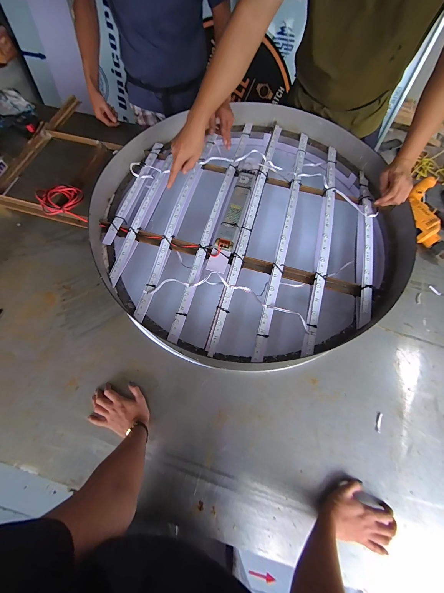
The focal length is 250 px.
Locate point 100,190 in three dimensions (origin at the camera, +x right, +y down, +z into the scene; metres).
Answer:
(-0.362, -0.313, 0.728)

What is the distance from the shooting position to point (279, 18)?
51.39 inches

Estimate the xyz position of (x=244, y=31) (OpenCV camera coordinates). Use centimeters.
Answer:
(5.4, -64.1, 59.4)

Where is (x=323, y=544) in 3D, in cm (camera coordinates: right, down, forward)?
(17.7, 43.1, 42.7)

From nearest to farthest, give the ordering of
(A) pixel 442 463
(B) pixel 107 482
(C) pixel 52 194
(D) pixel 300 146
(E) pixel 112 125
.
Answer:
(B) pixel 107 482, (A) pixel 442 463, (C) pixel 52 194, (D) pixel 300 146, (E) pixel 112 125

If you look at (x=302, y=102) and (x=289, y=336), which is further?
(x=302, y=102)

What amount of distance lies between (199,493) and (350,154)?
43.88 inches

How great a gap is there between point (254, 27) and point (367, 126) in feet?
1.792

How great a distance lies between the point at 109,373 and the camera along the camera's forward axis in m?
0.659

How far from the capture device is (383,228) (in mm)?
789

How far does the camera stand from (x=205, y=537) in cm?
52.9

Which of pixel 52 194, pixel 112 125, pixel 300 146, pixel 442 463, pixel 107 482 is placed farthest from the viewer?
pixel 112 125

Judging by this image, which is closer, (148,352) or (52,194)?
(148,352)

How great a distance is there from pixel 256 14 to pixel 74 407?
1.061 metres

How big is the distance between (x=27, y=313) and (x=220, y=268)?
1.956 feet

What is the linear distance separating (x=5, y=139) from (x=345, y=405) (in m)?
1.557

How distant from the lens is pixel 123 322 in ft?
2.290

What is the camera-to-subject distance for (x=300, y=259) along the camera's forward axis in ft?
2.548

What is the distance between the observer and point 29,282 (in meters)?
0.778

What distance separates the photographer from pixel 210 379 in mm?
652

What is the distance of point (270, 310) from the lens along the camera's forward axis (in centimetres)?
63.4

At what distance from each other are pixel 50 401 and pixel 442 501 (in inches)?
37.77

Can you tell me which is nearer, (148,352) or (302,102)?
(148,352)
